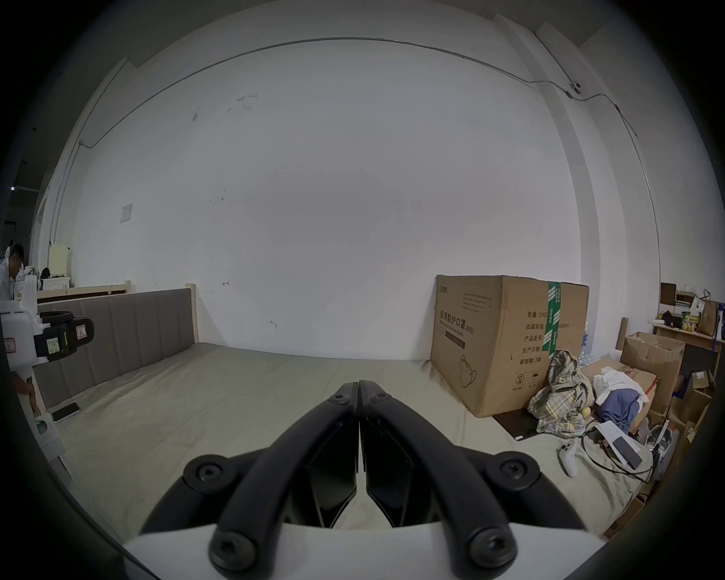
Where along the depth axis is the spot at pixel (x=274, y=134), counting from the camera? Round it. 43 in.
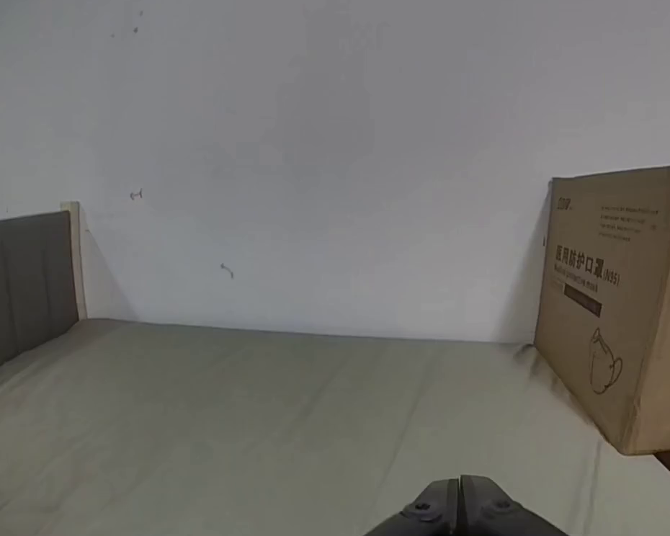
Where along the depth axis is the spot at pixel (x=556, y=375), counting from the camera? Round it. 34 in.
